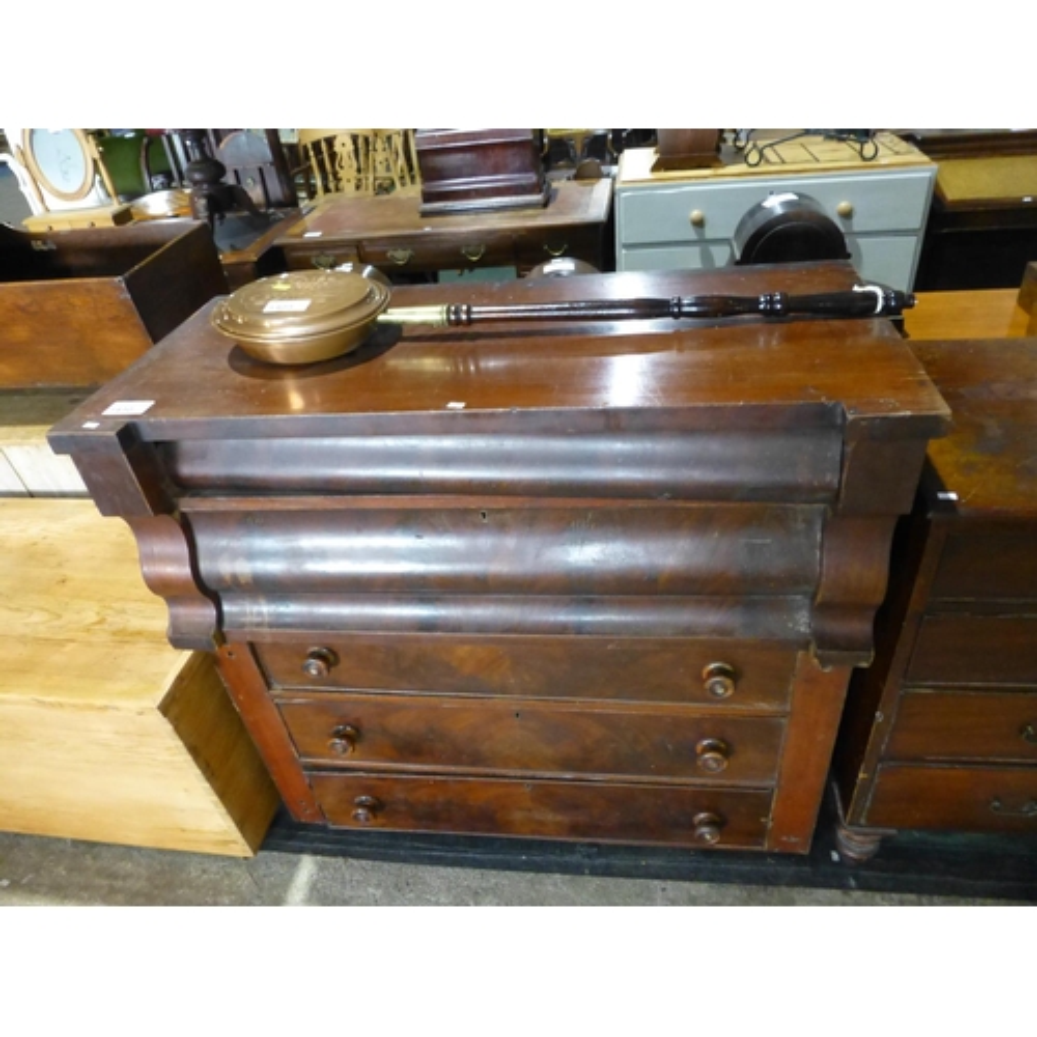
[request] Could you estimate how far the drawer front at (527, 465) is from the camera?
[reply] 1.44 m
[request] In this picture, how far from the camera is the brass pan lid at (301, 305)?
[reply] 1.53 m
[request] How much distance separates the camera from the deep convex drawer at (509, 546)?
[reply] 1.53 m
[request] How much further away from here is the spot at pixel (36, 762) than the spot at pixel (791, 758)?
[reply] 0.27 m
[request] Using depth, how far is the deep convex drawer at (509, 546) from the brass pan lid at (301, 305)?
[reply] 0.48 m
